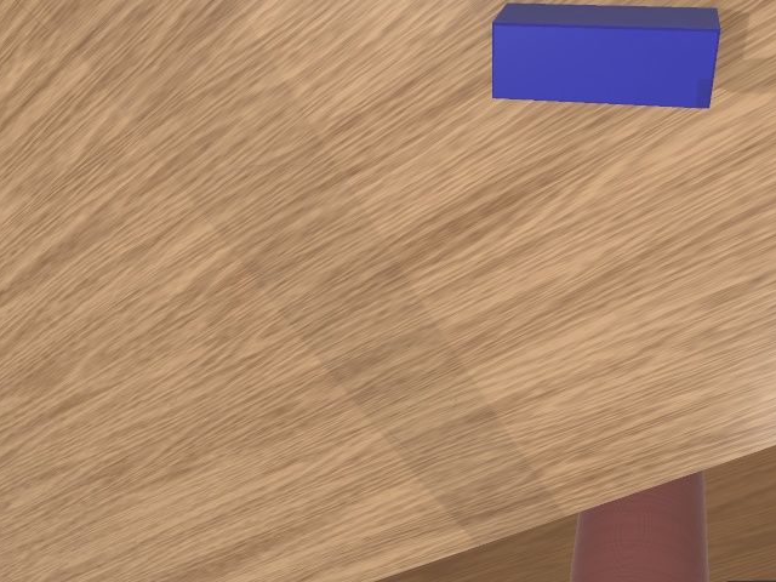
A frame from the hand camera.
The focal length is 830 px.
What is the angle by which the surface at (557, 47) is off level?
0°
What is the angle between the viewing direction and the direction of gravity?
36°
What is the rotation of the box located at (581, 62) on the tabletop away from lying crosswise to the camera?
4°
